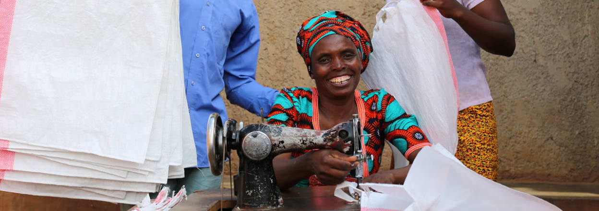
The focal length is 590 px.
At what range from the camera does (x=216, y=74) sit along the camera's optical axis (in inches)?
92.4

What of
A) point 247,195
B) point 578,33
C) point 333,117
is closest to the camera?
point 247,195

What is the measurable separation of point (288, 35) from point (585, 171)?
2.05 meters

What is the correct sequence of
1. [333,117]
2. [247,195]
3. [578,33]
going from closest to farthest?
[247,195], [333,117], [578,33]

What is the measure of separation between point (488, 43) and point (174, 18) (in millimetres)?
1134

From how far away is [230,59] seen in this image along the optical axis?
98.9 inches

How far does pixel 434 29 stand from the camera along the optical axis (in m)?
2.16

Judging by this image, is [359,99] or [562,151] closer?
[359,99]

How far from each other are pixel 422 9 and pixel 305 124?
23.6 inches

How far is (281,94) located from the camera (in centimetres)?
221

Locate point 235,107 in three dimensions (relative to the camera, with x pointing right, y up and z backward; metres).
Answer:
(-0.41, -0.01, -3.73)

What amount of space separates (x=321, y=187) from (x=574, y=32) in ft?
8.03

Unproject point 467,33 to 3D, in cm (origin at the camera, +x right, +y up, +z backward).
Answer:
(61, 26, -213)

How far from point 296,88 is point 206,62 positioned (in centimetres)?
36

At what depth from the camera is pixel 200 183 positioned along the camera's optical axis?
2.26 metres

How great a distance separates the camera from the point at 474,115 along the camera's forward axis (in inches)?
87.9

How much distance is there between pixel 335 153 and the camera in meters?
1.75

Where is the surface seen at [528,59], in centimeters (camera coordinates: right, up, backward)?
(144, 29, -370)

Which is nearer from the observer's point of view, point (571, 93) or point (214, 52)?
point (214, 52)

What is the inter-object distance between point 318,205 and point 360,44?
77 cm

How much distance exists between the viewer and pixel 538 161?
3738mm

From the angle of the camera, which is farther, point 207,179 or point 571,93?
point 571,93

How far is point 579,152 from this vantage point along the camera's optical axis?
12.1 ft
